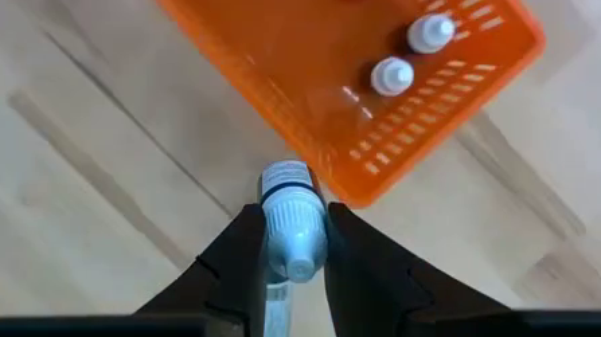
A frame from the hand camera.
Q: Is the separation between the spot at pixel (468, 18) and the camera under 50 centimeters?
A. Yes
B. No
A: A
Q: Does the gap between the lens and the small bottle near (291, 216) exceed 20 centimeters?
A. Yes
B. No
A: B
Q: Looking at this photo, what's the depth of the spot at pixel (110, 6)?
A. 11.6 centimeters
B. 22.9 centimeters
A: B
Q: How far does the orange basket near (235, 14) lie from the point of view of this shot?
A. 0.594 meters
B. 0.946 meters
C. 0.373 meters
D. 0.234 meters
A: D
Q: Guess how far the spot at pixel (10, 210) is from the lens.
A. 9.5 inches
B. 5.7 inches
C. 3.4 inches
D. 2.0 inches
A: A
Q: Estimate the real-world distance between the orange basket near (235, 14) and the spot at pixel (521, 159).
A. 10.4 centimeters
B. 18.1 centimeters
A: B
